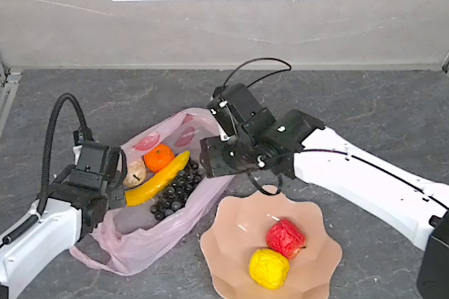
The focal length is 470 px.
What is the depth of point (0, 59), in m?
1.228
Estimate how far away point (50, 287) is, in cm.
87.7
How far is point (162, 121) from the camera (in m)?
0.967
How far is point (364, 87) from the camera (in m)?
1.204
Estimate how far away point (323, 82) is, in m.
1.209
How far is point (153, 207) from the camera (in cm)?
96.2
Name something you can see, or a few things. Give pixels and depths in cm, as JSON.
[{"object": "yellow fake lemon", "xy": [266, 265], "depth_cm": 83.8}, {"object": "orange fake fruit", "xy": [158, 157], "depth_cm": 100.1}]
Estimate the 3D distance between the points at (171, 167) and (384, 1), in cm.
62.7
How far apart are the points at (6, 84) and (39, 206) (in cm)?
74.7
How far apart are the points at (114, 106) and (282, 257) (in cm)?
54.4
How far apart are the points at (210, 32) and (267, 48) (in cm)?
15.6
